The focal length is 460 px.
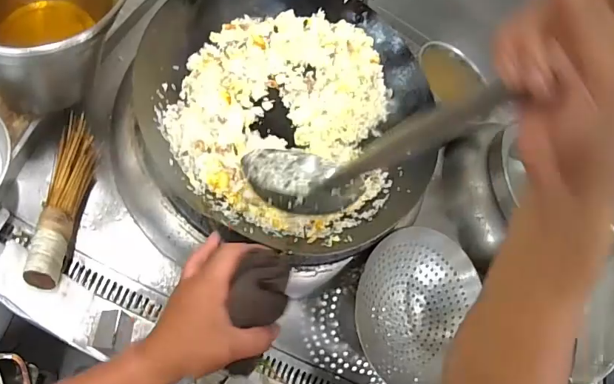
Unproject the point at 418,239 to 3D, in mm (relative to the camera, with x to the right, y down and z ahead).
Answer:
(188, 76, 746)

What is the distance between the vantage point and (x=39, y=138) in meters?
0.659

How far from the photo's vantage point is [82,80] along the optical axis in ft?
2.108

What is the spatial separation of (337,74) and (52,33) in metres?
0.454

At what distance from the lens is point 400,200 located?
0.631m

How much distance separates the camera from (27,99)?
598 millimetres

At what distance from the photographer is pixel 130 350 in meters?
0.355

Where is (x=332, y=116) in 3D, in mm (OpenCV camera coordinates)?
(40, -120, 717)

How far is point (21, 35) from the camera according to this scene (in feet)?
1.828

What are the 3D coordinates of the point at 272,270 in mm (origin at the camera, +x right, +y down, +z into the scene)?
(-29, 65, 378)

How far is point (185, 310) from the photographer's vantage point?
37.0 centimetres

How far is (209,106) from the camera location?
2.086ft

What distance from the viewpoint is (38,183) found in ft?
2.093
